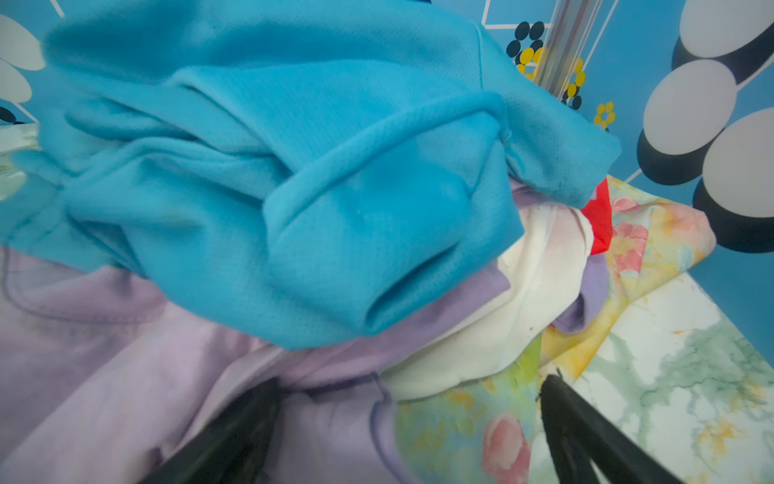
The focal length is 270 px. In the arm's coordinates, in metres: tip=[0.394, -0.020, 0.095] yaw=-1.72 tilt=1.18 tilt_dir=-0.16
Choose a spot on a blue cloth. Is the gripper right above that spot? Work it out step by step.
Blue cloth: at (286, 152)
Where the gripper would land: (402, 423)
Error right in the image ≈ -0.034 m
Error up in the image ≈ 0.040 m
Image right, in the arm's axes = (cos(yaw), sin(yaw)) = (cos(-1.72), sin(-1.72)) = (-0.149, -0.989)
Image up, in the arm's axes = (-sin(yaw), cos(yaw)) = (0.989, -0.149)
Move = error right × image right + error up × image up = -0.034 × (-0.149, -0.989) + 0.040 × (0.989, -0.149) = (0.045, 0.028) m
New position = tip + move = (0.394, -0.020) + (0.045, 0.028) = (0.439, 0.008) m
Length of the move = √(0.045² + 0.028²) = 0.053 m
Lined up (within 0.02 m)? 0.053 ≥ 0.02, so no
